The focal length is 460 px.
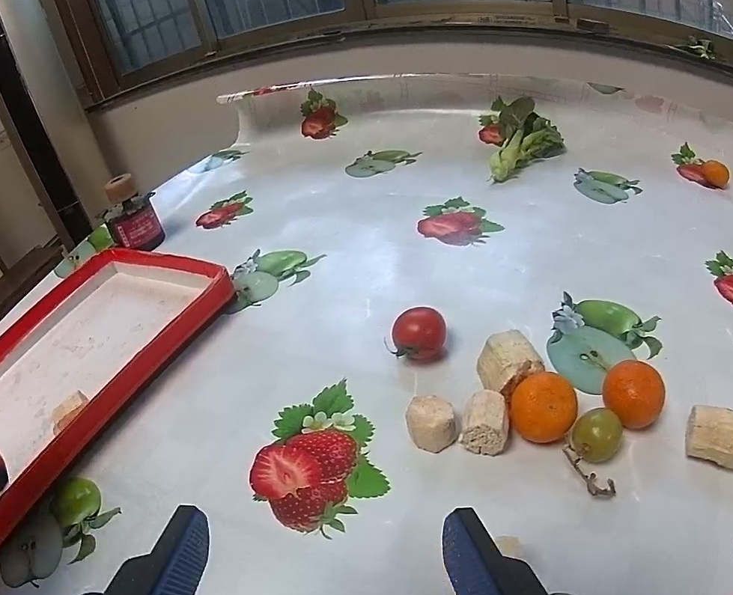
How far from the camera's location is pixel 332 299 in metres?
0.338

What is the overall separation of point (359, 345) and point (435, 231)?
150 mm

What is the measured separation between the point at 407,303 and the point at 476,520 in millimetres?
227

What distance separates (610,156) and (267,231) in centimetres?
42.6

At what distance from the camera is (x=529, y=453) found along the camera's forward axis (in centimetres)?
21.3

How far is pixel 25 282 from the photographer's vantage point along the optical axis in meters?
1.284

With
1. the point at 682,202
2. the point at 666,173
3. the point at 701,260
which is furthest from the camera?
the point at 666,173

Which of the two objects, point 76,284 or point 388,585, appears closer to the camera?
point 388,585

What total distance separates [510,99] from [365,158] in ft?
0.710

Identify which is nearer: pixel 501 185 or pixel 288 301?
pixel 288 301

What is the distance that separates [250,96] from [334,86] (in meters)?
0.125

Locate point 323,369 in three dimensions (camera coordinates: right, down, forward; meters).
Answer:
(-0.027, 0.044, 0.282)

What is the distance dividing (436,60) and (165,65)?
119.7cm

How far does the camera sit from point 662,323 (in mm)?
274

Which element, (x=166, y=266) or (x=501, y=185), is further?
(x=501, y=185)

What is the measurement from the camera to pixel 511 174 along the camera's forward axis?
1.577 ft

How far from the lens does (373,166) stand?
548 millimetres

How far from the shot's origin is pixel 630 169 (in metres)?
0.479

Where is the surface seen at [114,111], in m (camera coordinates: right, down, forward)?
(-1.131, -0.940, 1.817)

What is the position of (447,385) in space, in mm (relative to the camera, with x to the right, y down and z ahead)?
(47, 49, 257)

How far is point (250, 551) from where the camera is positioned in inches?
7.43

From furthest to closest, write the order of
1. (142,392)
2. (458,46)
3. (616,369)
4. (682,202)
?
(458,46), (682,202), (142,392), (616,369)

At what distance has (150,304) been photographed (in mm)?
377
